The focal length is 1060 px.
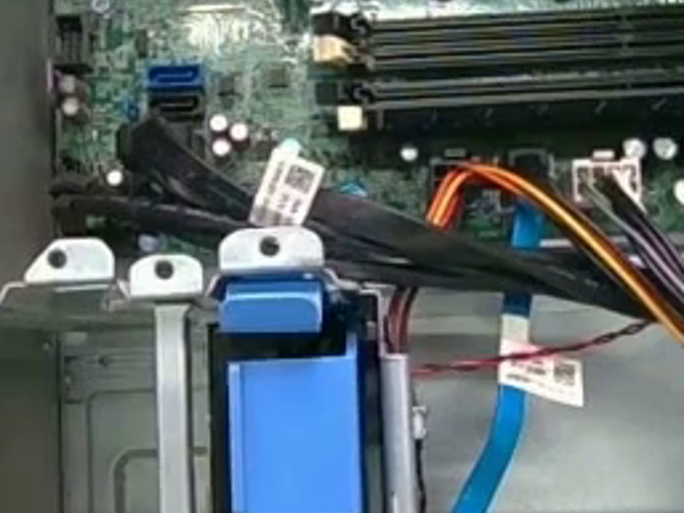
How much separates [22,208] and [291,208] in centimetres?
7.7

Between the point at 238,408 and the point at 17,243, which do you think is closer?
the point at 238,408

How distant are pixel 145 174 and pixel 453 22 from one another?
10.3 centimetres

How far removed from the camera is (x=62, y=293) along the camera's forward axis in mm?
181

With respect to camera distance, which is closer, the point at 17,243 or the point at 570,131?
the point at 17,243

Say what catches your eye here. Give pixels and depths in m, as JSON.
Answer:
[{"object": "disk", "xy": [296, 439], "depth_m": 0.174}]

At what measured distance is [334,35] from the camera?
0.31m

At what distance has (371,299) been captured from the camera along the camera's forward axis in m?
0.19

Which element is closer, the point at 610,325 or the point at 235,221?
the point at 235,221

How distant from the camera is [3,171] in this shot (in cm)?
26.1

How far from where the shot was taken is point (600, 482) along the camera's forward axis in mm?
328

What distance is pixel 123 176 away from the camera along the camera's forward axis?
1.021 feet

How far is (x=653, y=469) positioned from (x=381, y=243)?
13.4 centimetres

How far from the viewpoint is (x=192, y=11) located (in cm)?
32.5

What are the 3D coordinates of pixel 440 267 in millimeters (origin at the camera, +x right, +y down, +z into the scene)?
(23, 3, 257)

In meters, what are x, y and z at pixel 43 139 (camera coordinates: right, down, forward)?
(-0.087, -0.034, 0.305)

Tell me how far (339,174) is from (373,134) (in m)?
0.02

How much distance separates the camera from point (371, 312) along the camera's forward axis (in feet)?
0.62
